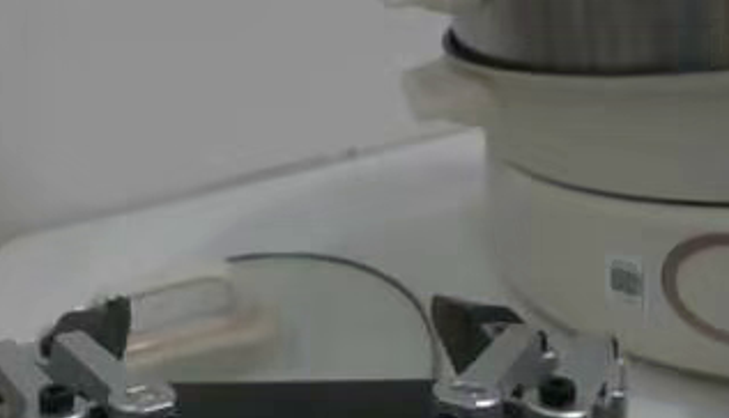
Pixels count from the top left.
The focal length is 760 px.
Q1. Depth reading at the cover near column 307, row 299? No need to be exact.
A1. 20 inches

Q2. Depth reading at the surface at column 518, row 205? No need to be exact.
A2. 16 inches

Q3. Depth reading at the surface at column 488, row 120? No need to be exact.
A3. 15 inches

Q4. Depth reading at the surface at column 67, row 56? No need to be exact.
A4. 26 inches

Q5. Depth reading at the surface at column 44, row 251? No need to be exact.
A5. 26 inches

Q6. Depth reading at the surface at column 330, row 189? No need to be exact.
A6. 26 inches

